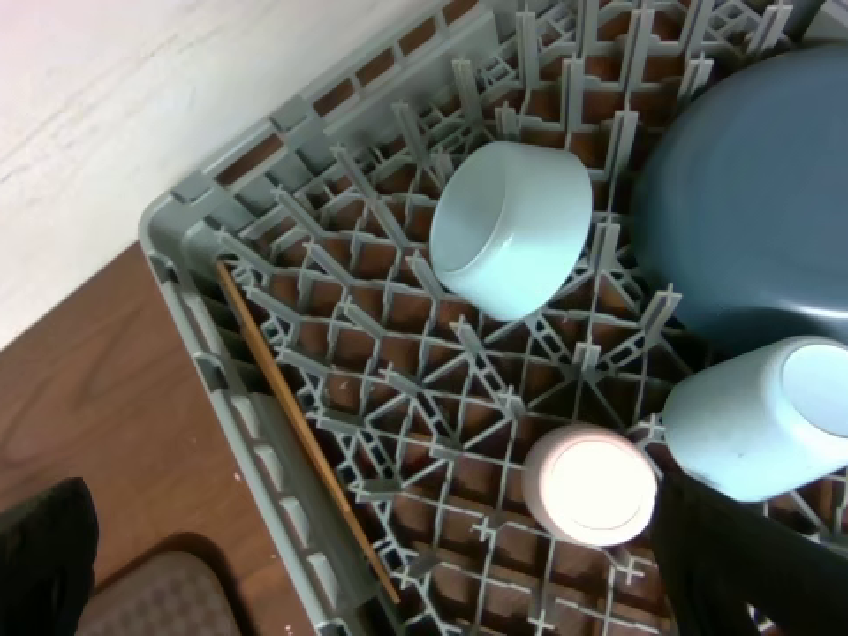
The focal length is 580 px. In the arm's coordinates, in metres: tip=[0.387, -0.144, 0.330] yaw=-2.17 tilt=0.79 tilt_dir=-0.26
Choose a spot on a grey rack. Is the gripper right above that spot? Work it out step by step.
Grey rack: at (571, 73)
Going straight down, the gripper lands at: (515, 506)
Gap right in the picture ≈ 0.061 m
Gap up in the picture ≈ 0.276 m
Picture right, in the arm's axes = (cos(yaw), sin(yaw)) = (cos(-2.17), sin(-2.17)) = (-0.564, -0.826)
Picture up, in the arm's axes = (-sin(yaw), cos(yaw)) = (0.826, -0.564)
Move = gap right × picture right + gap up × picture up = 0.061 × (-0.564, -0.826) + 0.276 × (0.826, -0.564) = (0.194, -0.206) m
Target = tip + move = (0.387, -0.144) + (0.194, -0.206) = (0.581, -0.350) m
Distance to move = √(0.194² + (-0.206)²) = 0.283 m
Lined up (within 0.02 m)? 0.283 ≥ 0.02, so no
